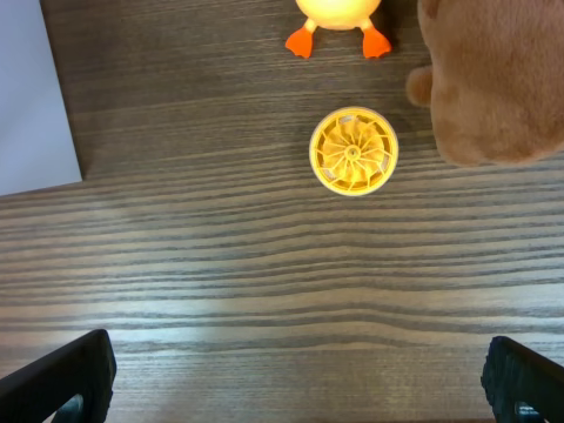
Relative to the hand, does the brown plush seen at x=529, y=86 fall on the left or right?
Right.
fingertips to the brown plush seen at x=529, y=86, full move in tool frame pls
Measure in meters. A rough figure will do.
Right 0.09 m, up 0.05 m, forward 0.09 m.
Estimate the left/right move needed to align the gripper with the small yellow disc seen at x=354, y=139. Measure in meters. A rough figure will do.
Right 0.03 m.
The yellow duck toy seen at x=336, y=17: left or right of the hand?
Right.
